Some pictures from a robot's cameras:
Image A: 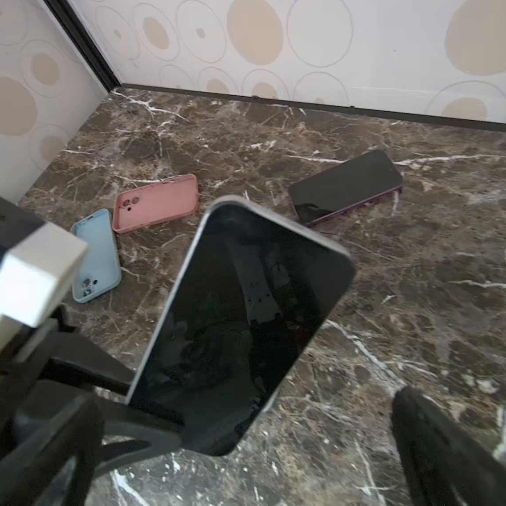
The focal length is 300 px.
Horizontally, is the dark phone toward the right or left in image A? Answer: Right
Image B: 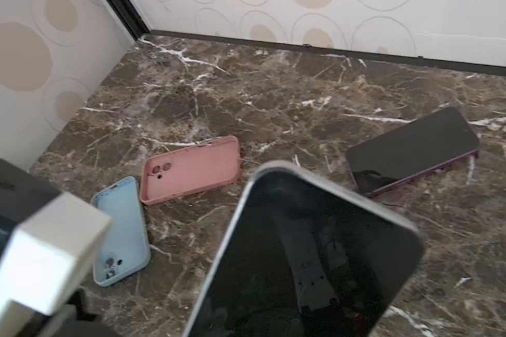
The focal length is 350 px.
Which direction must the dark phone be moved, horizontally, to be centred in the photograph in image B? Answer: Left
